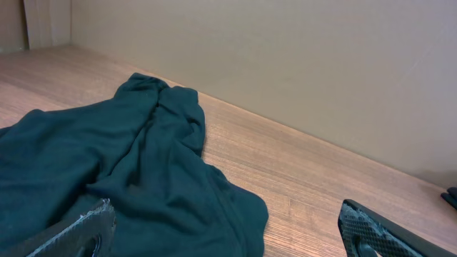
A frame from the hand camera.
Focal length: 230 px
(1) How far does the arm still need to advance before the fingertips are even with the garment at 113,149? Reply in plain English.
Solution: Along the gripper's pointing direction, the garment at 113,149 lies ahead of the fingertips by 19.2cm.
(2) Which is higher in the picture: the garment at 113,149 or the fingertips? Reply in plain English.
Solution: The garment at 113,149 is higher in the picture.
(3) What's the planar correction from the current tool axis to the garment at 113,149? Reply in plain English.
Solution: The alignment correction needed for the garment at 113,149 in the gripper frame is 15.4cm left and 8.7cm down.
